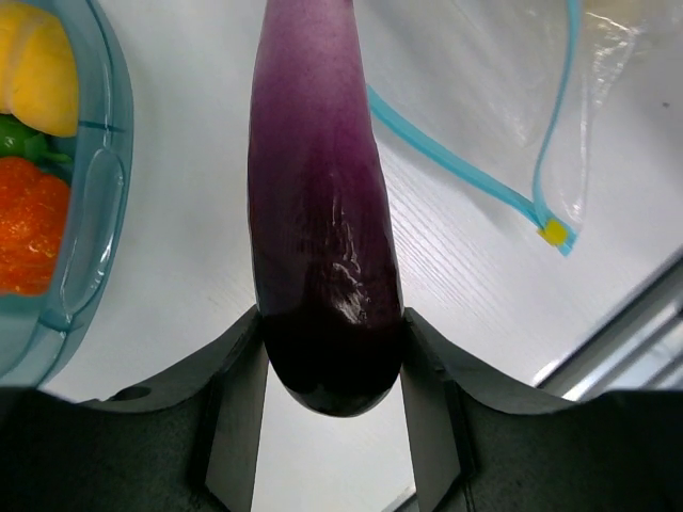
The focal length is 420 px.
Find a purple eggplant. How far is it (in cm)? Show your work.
Pixel: (320, 213)
Edges: (248, 216), (386, 198)
Size in the image = √((386 − 248)² + (216 − 198)²) = 139 px
Physical size ≈ 4.1 cm
Depth = focal length × physical size / size in the image = 420 × 4.1 / 139 = 12.4 cm
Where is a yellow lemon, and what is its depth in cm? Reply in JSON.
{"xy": [37, 64], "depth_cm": 20.8}
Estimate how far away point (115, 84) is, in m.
0.188
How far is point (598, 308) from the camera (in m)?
0.310
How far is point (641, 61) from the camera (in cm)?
27.7
